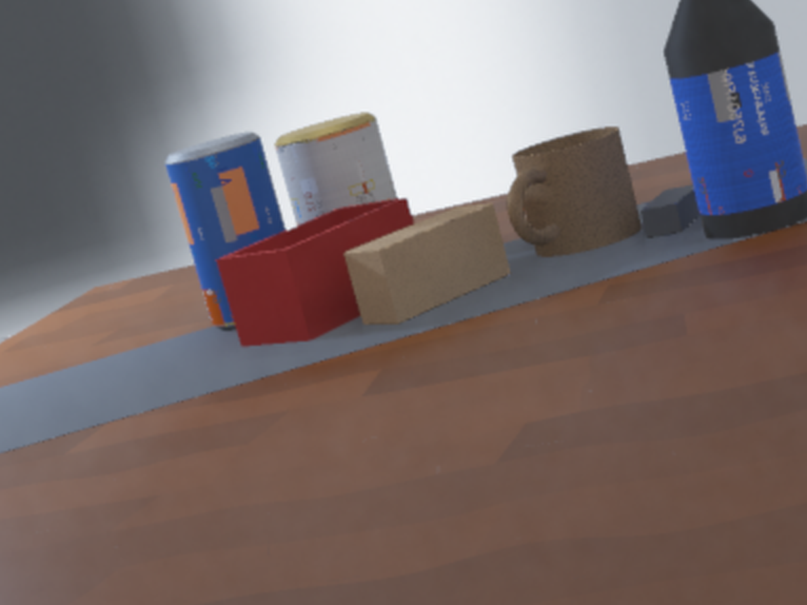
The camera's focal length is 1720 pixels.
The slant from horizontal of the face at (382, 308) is 89 deg.
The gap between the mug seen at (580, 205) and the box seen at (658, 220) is 1.3 centimetres.
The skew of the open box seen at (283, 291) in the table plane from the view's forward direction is 41 deg.
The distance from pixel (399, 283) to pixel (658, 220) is 17.1 centimetres.
